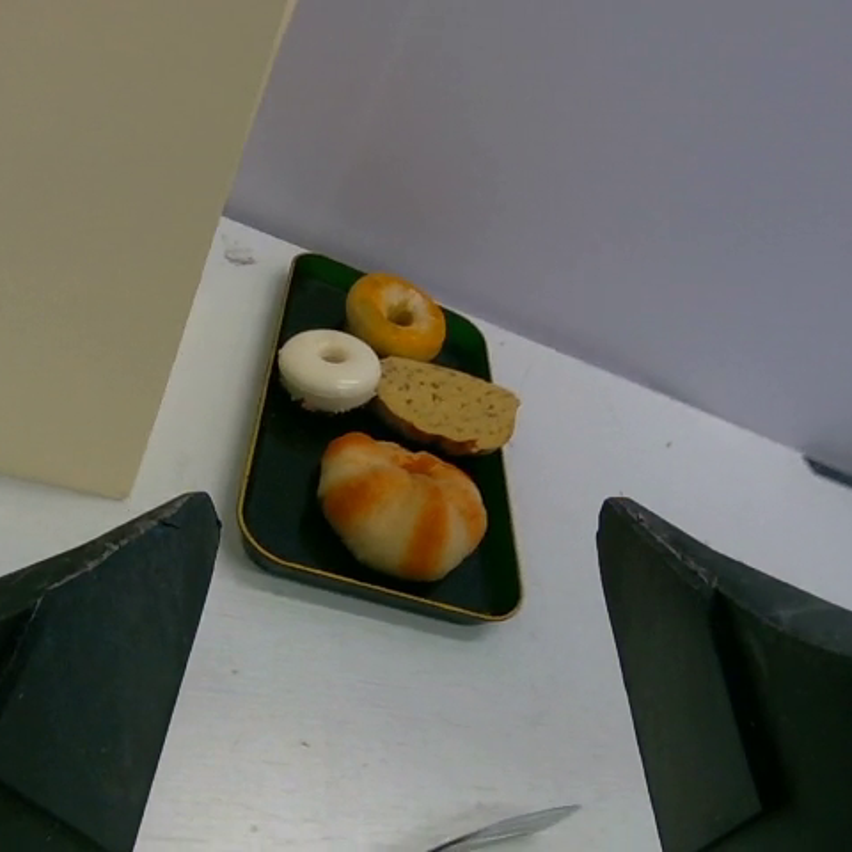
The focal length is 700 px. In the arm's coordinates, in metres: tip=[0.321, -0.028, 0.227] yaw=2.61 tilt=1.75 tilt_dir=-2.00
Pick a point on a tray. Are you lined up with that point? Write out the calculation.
Tray: at (290, 540)
Where the gripper would land, going straight down: (144, 847)
Error right in the picture: about 0.027 m
Error up in the picture: about 0.163 m
Picture right, in the arm's axes = (cos(yaw), sin(yaw)) = (cos(2.61), sin(2.61)) = (-0.862, 0.507)
Picture up, in the arm's axes = (-sin(yaw), cos(yaw)) = (-0.507, -0.862)
Move = error right * picture right + error up * picture up = 0.027 * (-0.862, 0.507) + 0.163 * (-0.507, -0.862) = (-0.106, -0.127) m
Goal = tip + move = (0.321, -0.028) + (-0.106, -0.127) = (0.215, -0.155) m
Distance to move = sqrt((-0.106)^2 + (-0.127)^2) = 0.165 m
Lined up (within 0.02 m)? 0.165 >= 0.02, so no
